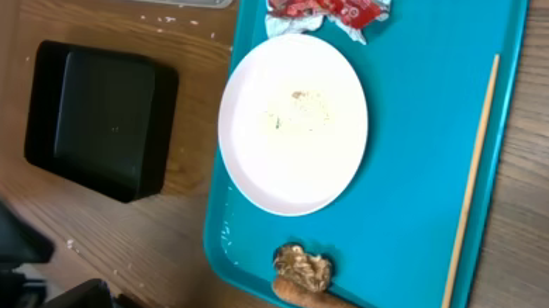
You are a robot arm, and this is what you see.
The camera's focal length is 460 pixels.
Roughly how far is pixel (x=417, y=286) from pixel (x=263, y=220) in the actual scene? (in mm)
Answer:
Estimated: 182 mm.
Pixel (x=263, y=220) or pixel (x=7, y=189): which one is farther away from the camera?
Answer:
Pixel (x=7, y=189), I'd say.
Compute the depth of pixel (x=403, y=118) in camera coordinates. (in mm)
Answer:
Looks like 414 mm.
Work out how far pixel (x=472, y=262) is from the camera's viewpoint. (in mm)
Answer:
The camera is 367 mm from pixel (x=472, y=262).
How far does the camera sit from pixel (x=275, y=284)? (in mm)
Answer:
471 mm, roughly.
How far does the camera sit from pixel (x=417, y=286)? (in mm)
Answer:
The depth is 406 mm.
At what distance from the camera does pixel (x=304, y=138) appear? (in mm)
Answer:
Roughly 464 mm from the viewpoint.
